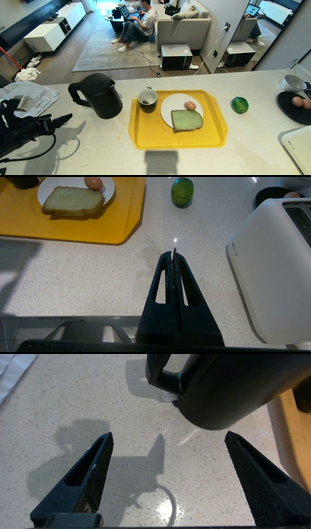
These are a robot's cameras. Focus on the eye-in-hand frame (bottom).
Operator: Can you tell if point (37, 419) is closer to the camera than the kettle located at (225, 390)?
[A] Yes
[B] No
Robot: [B]
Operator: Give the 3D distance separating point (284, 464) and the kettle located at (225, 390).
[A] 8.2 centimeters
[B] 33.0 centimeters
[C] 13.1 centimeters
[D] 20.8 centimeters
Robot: [D]
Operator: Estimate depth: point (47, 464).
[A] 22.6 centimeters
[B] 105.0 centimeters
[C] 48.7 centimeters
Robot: [A]
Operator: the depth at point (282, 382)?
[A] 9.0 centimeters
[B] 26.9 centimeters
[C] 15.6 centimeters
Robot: [C]
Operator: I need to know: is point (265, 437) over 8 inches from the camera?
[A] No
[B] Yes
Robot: [B]
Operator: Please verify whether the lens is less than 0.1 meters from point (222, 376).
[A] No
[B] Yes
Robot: [A]
